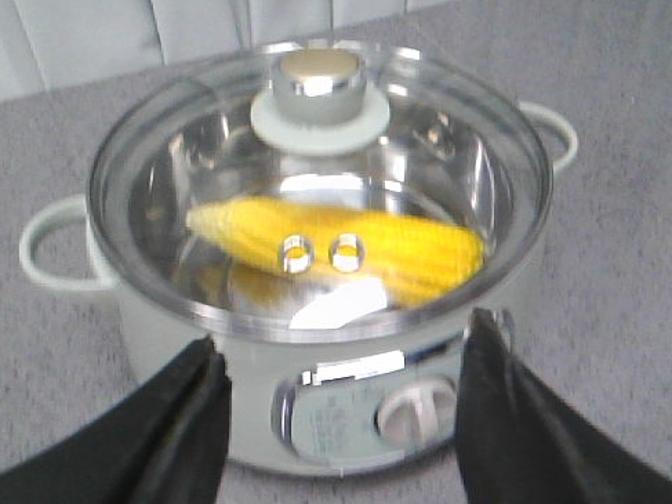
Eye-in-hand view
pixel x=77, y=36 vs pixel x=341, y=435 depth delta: 33.4 centimetres
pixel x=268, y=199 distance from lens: 40.8 centimetres
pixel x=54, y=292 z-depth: 31.7 centimetres
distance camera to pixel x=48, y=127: 62.0 centimetres
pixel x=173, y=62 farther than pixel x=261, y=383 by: 40.3 centimetres
